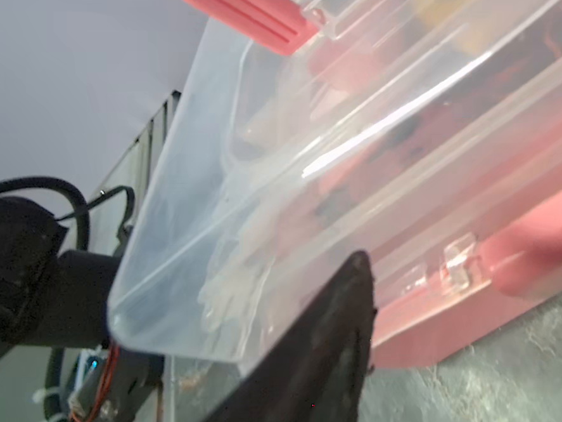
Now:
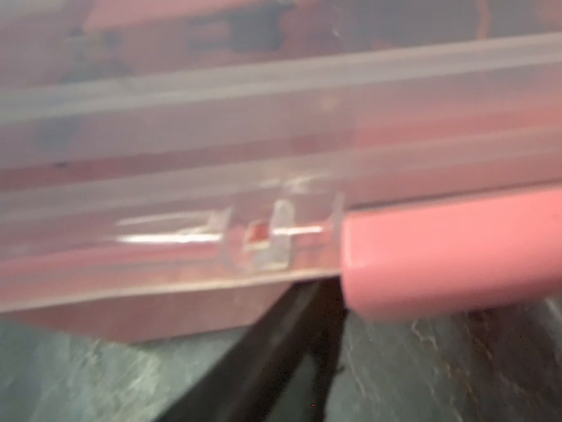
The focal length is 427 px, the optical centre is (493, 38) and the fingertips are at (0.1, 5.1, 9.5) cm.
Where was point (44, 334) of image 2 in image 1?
[405, 374]
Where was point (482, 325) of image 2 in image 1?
out of view
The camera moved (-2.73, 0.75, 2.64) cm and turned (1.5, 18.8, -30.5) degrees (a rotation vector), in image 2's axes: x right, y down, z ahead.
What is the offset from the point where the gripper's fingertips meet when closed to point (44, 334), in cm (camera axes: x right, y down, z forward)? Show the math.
Same point in image 1: (405, 374)
Lens distortion: small, but non-square pixels can throw off triangulation
Depth by eye ≈ 13.5 cm
Right of the camera ≈ -14.2 cm
Down from the camera ≈ 8.7 cm
From the fingertips = (right, down, depth) - fingertips = (-14.2, 8.7, 13.5) - (0.1, 5.1, 9.5) = (-14.3, 3.6, 4.0) cm
Would the fingertips close on that exact spot? no
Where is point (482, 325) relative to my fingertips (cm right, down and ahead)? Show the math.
Same point in image 1: out of view, so can't triangulate
Depth by eye ≈ 13.2 cm
Right of the camera ≈ -0.3 cm
Down from the camera ≈ 8.3 cm
From the fingertips = (right, down, depth) - fingertips = (-0.3, 8.3, 13.2) - (0.1, 5.1, 9.5) = (-0.4, 3.2, 3.7) cm
Would the fingertips close on that exact spot? no
